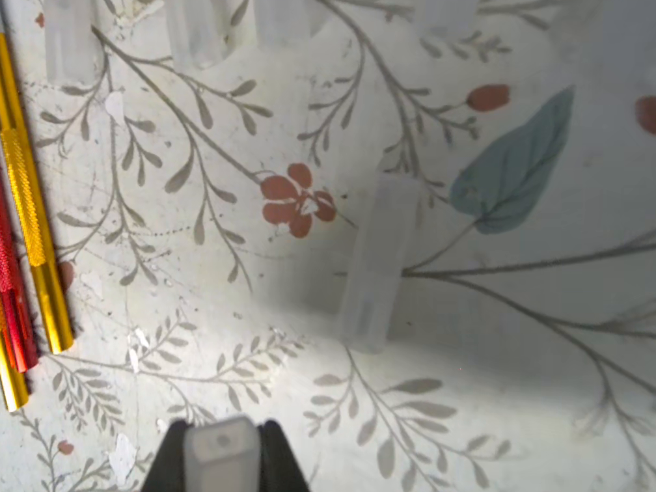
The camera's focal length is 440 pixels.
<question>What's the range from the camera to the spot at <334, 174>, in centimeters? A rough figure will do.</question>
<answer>Maybe 11 cm.</answer>
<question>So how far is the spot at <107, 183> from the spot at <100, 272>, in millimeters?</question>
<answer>It's about 27 mm.</answer>
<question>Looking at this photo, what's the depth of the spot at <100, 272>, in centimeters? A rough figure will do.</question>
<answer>The camera is 13 cm from the spot at <100, 272>.</answer>
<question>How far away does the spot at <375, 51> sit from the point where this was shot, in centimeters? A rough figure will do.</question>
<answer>Maybe 10 cm.</answer>
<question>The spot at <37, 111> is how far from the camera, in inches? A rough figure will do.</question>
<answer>It's roughly 4 in from the lens.</answer>
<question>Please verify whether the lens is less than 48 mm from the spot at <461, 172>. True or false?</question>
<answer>False.</answer>
